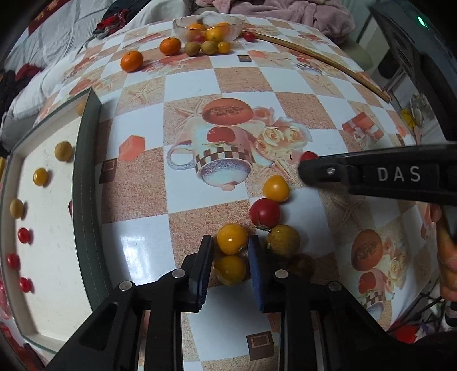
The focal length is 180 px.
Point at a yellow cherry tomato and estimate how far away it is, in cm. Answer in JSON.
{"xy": [232, 236], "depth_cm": 11.1}
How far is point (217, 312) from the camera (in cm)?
11.1
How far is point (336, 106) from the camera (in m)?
0.19
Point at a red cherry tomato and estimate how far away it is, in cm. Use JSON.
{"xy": [265, 211], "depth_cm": 11.9}
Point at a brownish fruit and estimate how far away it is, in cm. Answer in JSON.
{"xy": [192, 48], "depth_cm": 19.4}
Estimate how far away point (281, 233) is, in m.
0.11
